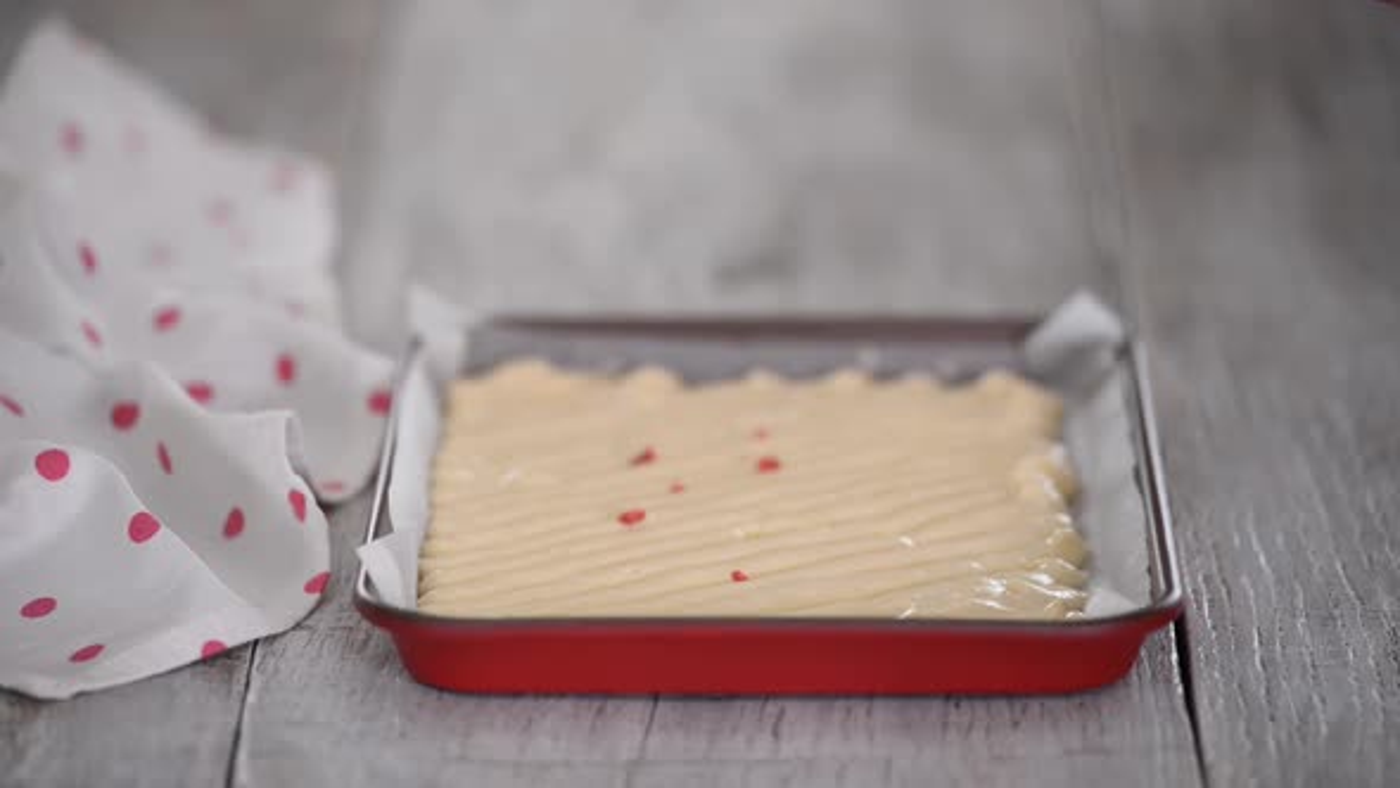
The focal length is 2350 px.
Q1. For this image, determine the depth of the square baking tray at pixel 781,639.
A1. 26.0 in

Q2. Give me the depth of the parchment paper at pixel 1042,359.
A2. 31.8 in

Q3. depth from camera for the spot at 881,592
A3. 27.2 in

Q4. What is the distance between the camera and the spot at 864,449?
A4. 29.9 in

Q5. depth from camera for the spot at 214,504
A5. 29.0 in

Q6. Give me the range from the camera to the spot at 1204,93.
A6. 40.2 in

